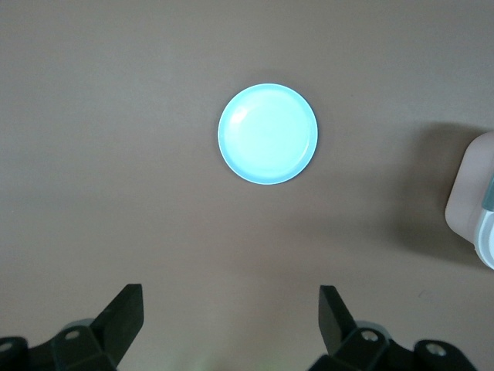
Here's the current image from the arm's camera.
How far in front of the end effector tip, along its axis, is the blue plate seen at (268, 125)?
42 cm.
How far left/right must the TCP travel to sit in line with the blue plate?
Right: 4 cm.
wrist camera: gripper needs up or down to point at the blue plate?
Up.
